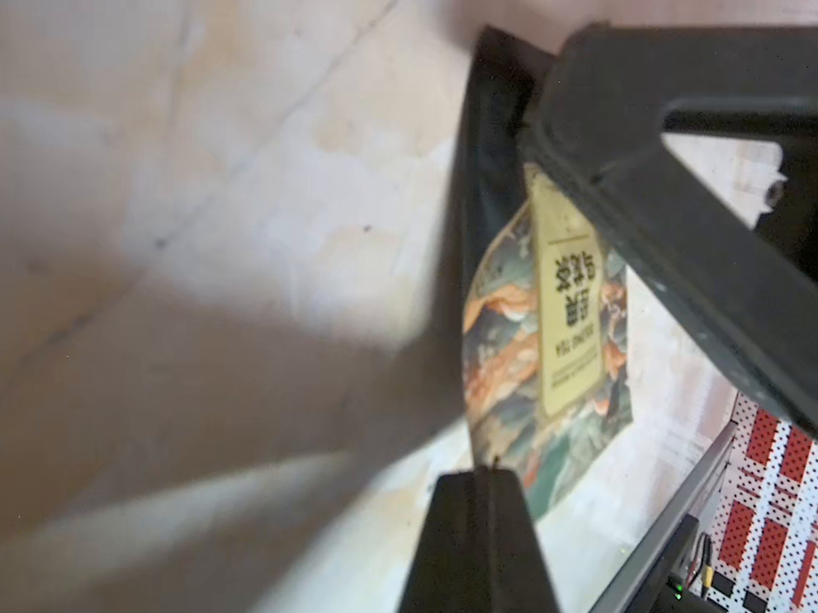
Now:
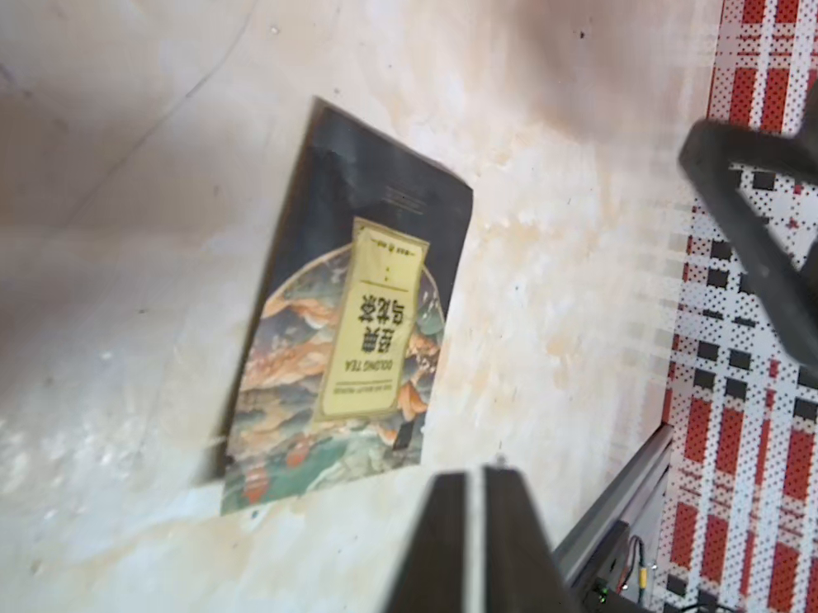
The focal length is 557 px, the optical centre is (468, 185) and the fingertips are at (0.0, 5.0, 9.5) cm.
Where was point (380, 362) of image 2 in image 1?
[584, 331]
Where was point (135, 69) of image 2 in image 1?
out of view
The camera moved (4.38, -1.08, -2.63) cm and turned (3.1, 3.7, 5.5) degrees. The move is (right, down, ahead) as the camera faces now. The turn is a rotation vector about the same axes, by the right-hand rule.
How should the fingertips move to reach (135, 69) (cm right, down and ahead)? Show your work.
Same point in image 1: out of view, so can't triangulate
Depth ≈ 10.2 cm
Right of the camera = (x − centre x) × depth ÷ focal length = (135 − 468) × 10.2 ÷ 557 = -6.1 cm
Down from the camera = (y − centre y) × depth ÷ focal length = (69 − 185) × 10.2 ÷ 557 = -2.1 cm
Offset = (right, down, depth) − fingertips = (-6.1, -2.1, 10.2) − (0.0, 5.0, 9.5) = (-6.1, -7.1, 0.7) cm
Between the fingers? no
